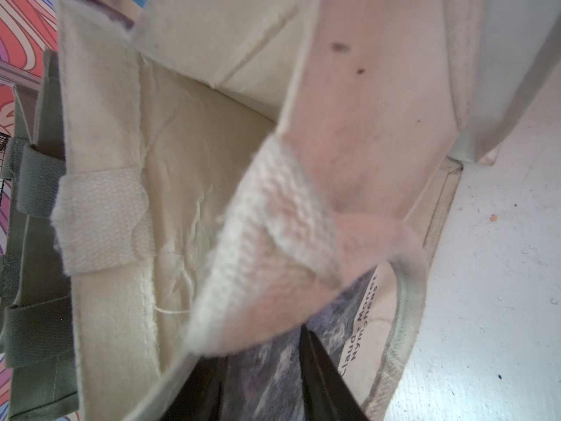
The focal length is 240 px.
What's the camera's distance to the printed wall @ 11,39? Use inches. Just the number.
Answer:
18.6
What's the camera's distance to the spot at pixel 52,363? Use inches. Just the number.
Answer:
6.9
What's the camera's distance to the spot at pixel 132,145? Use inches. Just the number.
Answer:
3.4
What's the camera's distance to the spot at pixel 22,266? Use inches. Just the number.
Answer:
6.2
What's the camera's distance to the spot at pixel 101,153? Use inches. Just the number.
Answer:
3.3
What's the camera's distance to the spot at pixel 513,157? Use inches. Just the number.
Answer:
9.8
